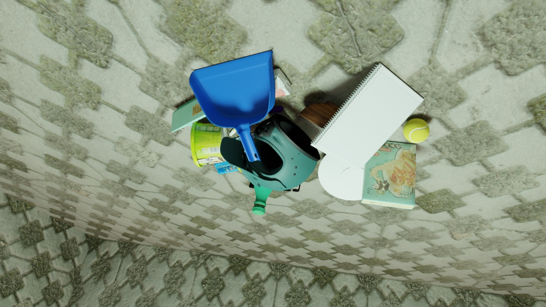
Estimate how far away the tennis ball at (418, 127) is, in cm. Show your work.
Opposite edges: (403, 130), (429, 130)
Actual size ≈ 6.9 cm
Size in pixels = 429 - 403 = 26 px
Focal length ≈ 390 px
Depth = focal length × actual size / size in pixels = 390 × 6.9 / 26 = 103.5 cm
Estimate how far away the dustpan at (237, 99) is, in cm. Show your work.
Opposite edges: (251, 55), (251, 162)
Actual size ≈ 26.9 cm
Size in pixels = 162 - 55 = 107 px
Depth = focal length × actual size / size in pixels = 390 × 26.9 / 107 = 98.0 cm
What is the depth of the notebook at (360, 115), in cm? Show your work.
Opposite edges: (400, 78), (333, 158)
Actual size ≈ 25.4 cm
Size in pixels = √((400 - 333)² + (158 - 78)²) = 104 px
Depth = focal length × actual size / size in pixels = 390 × 25.4 / 104 = 95.2 cm
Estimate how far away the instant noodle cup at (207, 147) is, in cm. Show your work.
Opposite edges: (199, 122), (199, 167)
Actual size ≈ 14.3 cm
Size in pixels = 167 - 122 = 45 px
Depth = focal length × actual size / size in pixels = 390 × 14.3 / 45 = 123.9 cm
